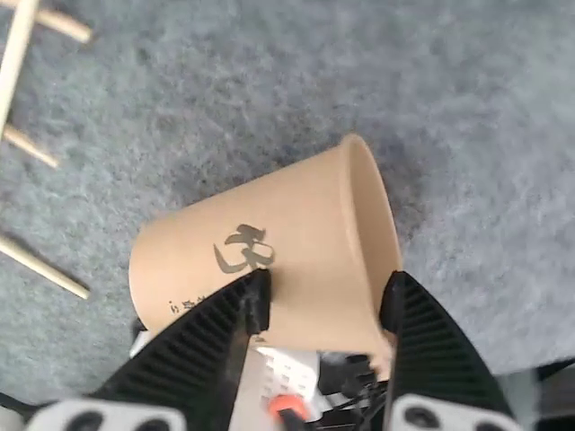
The distance from the camera to the point at (x=482, y=279) is 186 millimeters.
The distance from the camera to the point at (x=315, y=53) is 141 millimeters.
The distance from the camera to the point at (x=259, y=390) is 207 millimeters.
The distance from the camera to the point at (x=493, y=238) is 174 millimeters.
The distance from the camera to the point at (x=75, y=42) is 146 millimeters.
The distance from the camera to the point at (x=126, y=294) is 213 millimeters.
The point at (x=547, y=178) sits 158 millimeters from the camera.
The Euclidean distance from the point at (x=547, y=178) to the point at (x=315, y=53) measures 101 millimeters.
